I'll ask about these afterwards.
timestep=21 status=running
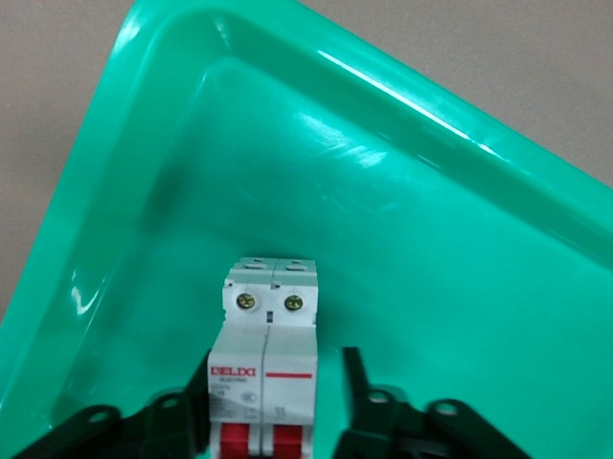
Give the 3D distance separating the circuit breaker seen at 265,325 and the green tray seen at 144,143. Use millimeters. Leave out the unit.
89
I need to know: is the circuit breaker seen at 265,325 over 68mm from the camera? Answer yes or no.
Yes
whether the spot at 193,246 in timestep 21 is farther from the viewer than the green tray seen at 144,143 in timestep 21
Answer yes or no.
Yes
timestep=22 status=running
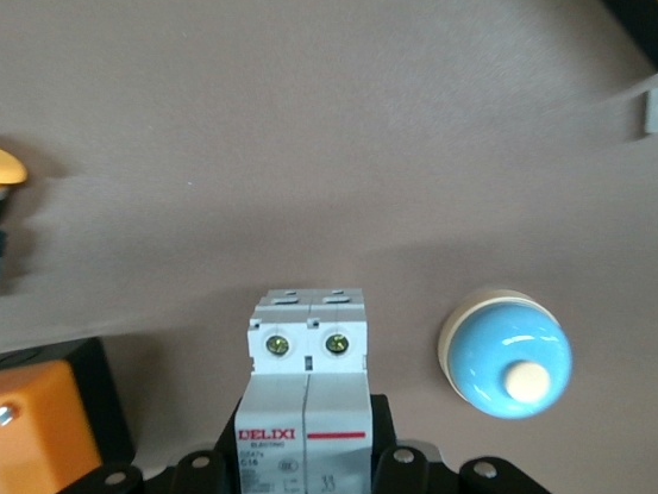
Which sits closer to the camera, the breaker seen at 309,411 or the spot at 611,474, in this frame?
breaker seen at 309,411
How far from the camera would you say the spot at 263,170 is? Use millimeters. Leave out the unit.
231
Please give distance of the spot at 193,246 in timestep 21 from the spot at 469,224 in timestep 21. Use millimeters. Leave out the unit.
130
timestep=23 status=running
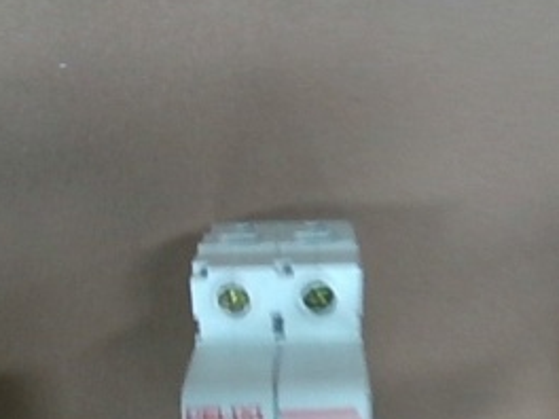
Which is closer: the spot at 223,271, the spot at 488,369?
spot at 223,271
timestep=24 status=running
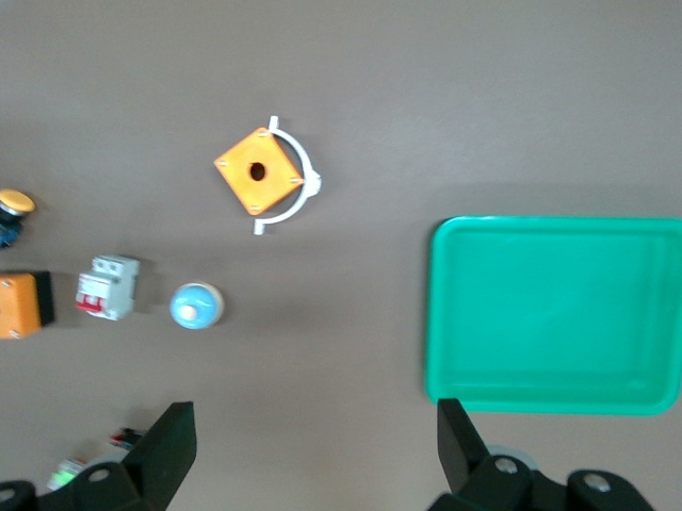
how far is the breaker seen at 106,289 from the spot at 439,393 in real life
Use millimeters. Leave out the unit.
449
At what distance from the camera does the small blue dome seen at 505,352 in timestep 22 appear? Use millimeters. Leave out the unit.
208
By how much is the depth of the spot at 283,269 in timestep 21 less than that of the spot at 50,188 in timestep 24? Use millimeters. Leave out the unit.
394
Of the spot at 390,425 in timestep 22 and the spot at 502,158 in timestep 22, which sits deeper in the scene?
spot at 502,158 in timestep 22
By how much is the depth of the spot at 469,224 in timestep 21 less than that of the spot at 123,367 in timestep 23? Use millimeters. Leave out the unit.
49
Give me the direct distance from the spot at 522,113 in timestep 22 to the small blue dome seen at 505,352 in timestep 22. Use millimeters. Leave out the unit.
116
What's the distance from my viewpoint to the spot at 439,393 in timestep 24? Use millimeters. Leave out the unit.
556
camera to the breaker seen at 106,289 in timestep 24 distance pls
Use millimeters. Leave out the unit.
504
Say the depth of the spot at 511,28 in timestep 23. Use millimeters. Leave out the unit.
196
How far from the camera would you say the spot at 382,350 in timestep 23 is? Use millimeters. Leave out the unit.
218
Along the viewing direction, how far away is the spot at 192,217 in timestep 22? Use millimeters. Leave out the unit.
235
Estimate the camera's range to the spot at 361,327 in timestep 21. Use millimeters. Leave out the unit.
184
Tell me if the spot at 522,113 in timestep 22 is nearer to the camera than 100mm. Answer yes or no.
No
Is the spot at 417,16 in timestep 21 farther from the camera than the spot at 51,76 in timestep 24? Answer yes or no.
No
